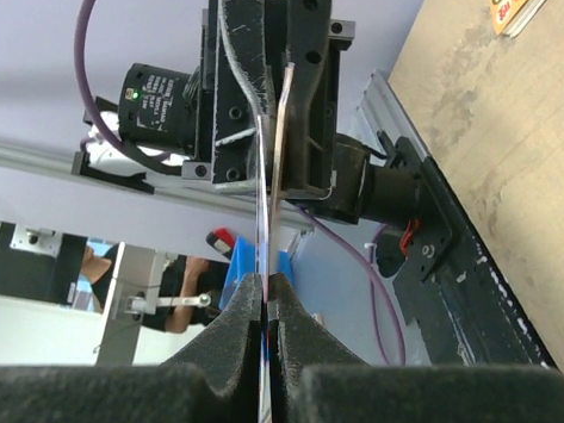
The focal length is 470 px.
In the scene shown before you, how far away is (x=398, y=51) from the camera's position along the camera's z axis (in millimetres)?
737

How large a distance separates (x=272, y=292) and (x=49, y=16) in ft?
2.27

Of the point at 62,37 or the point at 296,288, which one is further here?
the point at 296,288

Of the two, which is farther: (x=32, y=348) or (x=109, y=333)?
(x=32, y=348)

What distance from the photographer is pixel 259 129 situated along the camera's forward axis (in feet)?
0.56

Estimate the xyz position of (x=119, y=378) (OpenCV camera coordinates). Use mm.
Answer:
(-12, 12, 33)

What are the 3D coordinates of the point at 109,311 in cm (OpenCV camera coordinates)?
(-47.1, 27.2, 124.9)

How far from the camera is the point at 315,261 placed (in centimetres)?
84.6

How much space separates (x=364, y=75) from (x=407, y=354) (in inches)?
17.93

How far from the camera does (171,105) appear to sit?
306mm

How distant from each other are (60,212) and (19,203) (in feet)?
0.30

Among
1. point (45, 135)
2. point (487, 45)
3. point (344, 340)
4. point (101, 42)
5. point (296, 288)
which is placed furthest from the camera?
point (296, 288)

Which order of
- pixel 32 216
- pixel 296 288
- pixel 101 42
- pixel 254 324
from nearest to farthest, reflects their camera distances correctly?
pixel 254 324 → pixel 101 42 → pixel 296 288 → pixel 32 216

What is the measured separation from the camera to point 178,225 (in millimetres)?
1144

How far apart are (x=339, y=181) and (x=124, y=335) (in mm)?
1019

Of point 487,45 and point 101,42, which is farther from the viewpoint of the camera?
point 101,42

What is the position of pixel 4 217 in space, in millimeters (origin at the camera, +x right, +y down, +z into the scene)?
(-680, 14, 1118)

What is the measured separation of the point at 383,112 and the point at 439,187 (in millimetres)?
229

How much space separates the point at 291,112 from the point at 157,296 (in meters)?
1.24

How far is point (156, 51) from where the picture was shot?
0.71m

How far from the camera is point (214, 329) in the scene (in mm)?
95

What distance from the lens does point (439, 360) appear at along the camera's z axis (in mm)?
432

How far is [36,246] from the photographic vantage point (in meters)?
1.21
